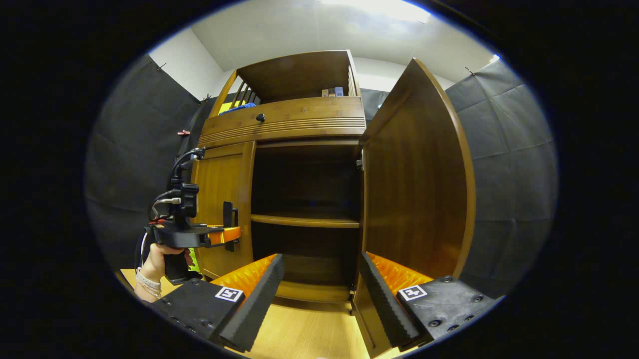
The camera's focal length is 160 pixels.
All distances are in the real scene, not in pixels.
**Question:** Give me the direct distance from the point at [413, 194] to the point at [374, 246]. No need to be exact.
**Answer:** The direct distance between the point at [413, 194] and the point at [374, 246] works out to 16 centimetres.

**Question:** Give me the direct distance from the point at [330, 169] to the point at [451, 213]. No need to be exact.
**Answer:** The direct distance between the point at [330, 169] and the point at [451, 213] works out to 68 centimetres.

**Question:** Give me the direct distance from the point at [379, 152] to the point at [345, 115]. No need to be exact.
**Answer:** The direct distance between the point at [379, 152] and the point at [345, 115] works out to 20 centimetres.

